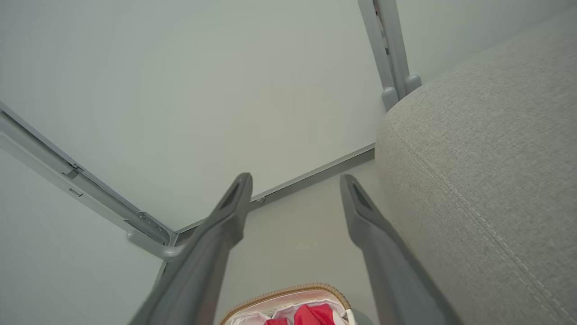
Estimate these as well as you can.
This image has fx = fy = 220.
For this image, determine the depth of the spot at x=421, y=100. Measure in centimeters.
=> 33.1 cm
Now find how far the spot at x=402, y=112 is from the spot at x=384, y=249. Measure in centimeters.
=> 33.2 cm
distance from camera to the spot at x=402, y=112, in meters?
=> 0.347 m
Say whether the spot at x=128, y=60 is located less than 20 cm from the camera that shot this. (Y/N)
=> N
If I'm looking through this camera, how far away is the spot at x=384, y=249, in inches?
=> 2.7 in
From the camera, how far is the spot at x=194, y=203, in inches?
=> 32.6 in
